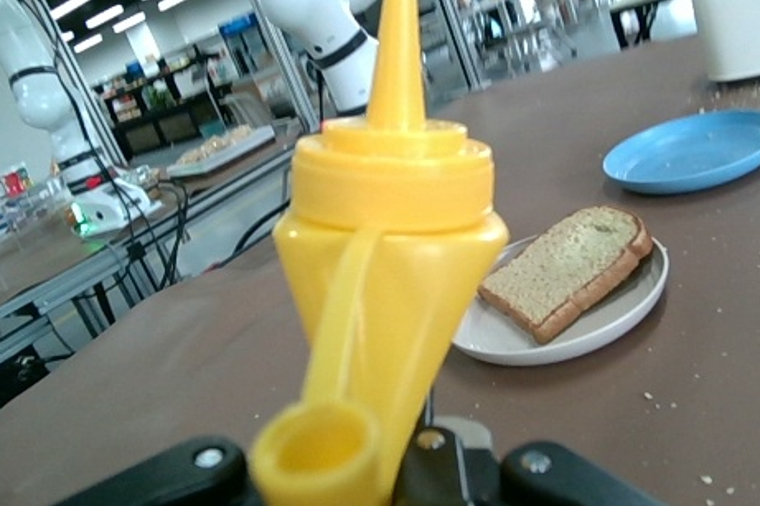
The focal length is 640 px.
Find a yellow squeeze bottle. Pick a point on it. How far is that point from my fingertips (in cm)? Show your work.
Where the fingertips would meet: at (395, 393), depth ≈ 16.4 cm
Yellow squeeze bottle: at (391, 233), depth ≈ 11.9 cm
Ahead = object depth - fingertip depth = 11.9 - 16.4 = -4.5 cm
Right of the fingertips ≈ 0.2 cm
Down from the fingertips ≈ -4.6 cm
Distance = √(ahead² + right² + down²) = √((-4.5)² + 0.2² + (-4.6)²) = 6.4 cm
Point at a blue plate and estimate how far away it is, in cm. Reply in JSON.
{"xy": [703, 150], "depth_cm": 74.8}
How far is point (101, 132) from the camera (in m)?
1.78
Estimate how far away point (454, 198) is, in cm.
12.3
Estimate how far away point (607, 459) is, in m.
0.37
